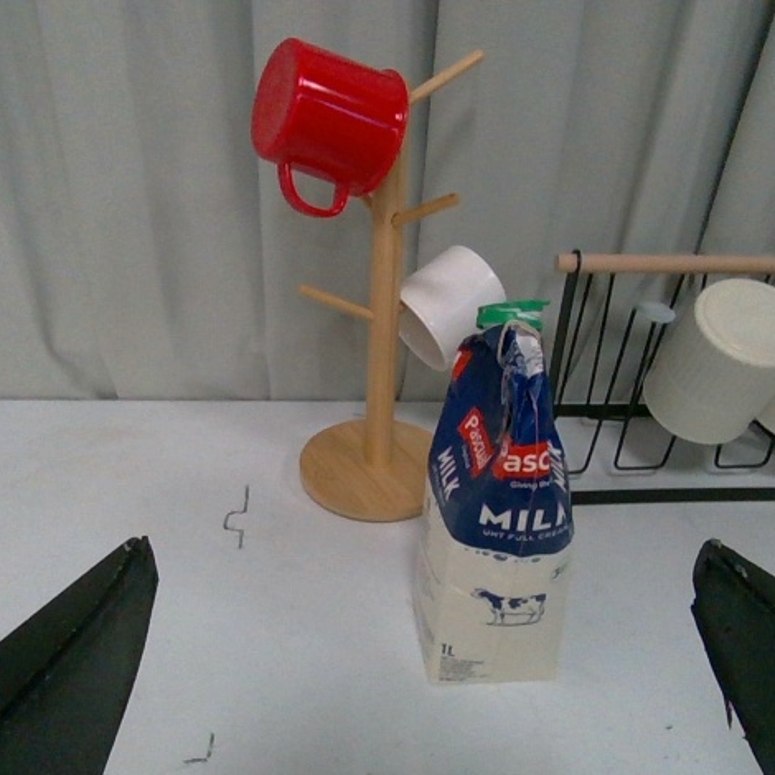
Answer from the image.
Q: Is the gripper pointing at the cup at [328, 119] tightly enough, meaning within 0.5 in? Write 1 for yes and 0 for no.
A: 0
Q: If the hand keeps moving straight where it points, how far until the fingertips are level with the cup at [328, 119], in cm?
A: 31.2 cm ahead.
